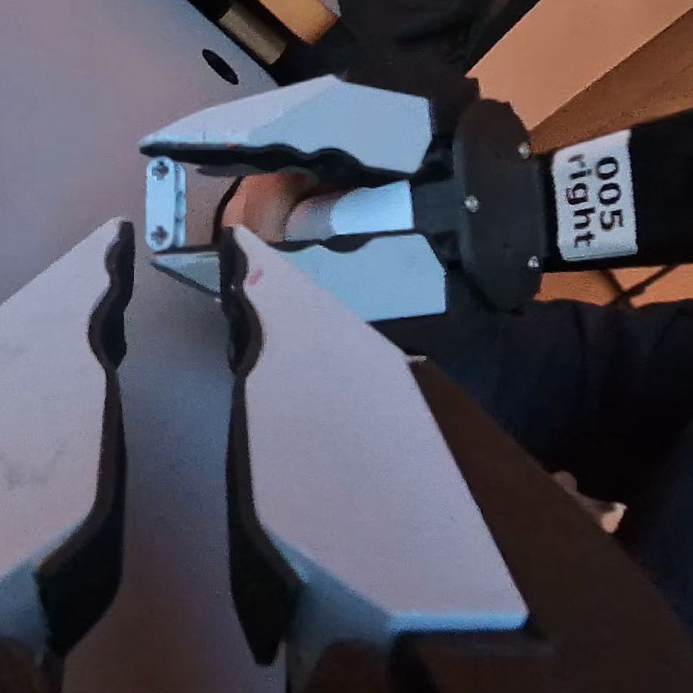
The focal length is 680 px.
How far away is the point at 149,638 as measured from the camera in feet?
0.560

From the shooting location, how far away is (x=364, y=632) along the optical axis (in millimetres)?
68

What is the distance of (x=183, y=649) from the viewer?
178mm

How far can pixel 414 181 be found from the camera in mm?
238

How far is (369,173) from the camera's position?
200 mm

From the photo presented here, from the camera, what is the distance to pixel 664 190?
9.00 inches
